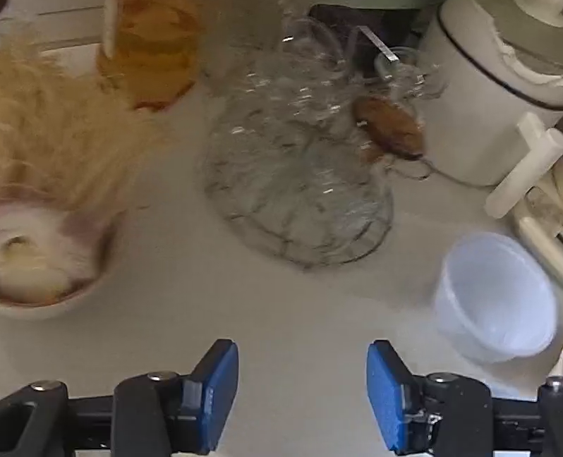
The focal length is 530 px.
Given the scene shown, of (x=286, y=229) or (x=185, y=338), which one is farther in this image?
(x=286, y=229)

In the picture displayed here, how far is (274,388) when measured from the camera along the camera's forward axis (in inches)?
13.77

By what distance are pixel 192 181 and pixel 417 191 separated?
22.3 centimetres

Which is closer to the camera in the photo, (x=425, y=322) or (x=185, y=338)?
(x=185, y=338)

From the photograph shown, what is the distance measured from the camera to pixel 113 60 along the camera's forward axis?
0.438 meters

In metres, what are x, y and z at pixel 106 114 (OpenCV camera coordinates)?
(-0.110, -0.071, 0.316)

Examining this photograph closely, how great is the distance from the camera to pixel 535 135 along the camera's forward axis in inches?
17.28

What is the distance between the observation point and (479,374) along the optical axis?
1.332 ft

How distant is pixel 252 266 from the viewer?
1.324 feet

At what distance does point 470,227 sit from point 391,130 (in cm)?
21.6

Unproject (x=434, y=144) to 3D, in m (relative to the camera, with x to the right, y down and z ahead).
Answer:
(0.155, -0.085, 0.521)

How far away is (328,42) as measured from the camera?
395mm

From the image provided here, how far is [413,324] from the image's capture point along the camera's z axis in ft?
1.368

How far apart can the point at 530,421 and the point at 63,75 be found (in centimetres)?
31.6

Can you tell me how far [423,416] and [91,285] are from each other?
0.229 meters

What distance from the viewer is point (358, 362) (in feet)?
1.249

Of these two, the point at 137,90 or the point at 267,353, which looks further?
the point at 137,90

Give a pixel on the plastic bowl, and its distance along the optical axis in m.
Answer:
(496,295), 0.436 m
